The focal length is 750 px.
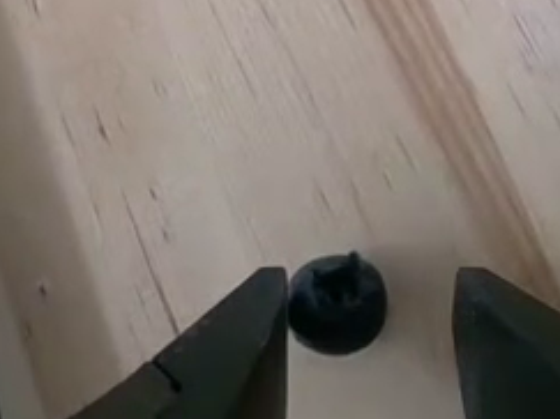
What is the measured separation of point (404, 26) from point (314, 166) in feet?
0.089

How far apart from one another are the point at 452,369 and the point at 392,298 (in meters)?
0.014

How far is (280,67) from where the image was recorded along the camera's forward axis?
124mm

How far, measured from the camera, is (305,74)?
0.123 meters

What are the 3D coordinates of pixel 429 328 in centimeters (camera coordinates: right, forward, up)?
(2.3, 11.4, -1.8)

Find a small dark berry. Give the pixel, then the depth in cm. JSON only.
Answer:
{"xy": [335, 305], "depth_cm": 11.1}

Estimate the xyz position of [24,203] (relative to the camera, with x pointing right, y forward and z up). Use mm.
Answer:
(-45, 135, 1)

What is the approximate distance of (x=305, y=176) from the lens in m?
0.121

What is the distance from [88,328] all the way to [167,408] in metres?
0.068

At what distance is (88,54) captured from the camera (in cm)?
13.4

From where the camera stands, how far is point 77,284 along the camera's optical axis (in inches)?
5.16

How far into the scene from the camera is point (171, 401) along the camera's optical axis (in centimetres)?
6.7

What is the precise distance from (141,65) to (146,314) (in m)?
0.043

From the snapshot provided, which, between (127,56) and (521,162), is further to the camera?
(127,56)

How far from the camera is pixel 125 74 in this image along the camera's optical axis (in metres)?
0.132

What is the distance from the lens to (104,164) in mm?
131
